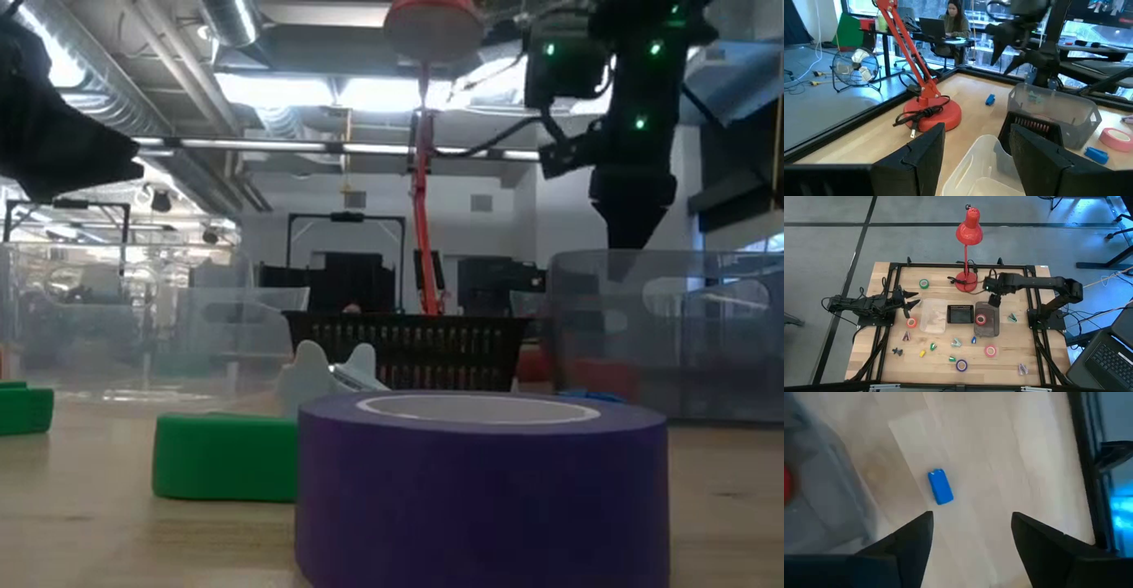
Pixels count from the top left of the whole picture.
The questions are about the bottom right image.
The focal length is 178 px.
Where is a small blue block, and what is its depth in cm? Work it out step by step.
Pixel: (940, 486)
Opposite edges: (935, 468), (946, 503)
Size in the image = sqrt((946 - 935)**2 + (503 - 468)**2) = 37 px
Physical size ~ 4.0 cm
Depth = focal length * physical size / size in the image = 178 * 4.0 / 37 = 19.2 cm
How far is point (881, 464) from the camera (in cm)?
18.8
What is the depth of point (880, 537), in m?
0.20
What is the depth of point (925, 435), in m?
0.20
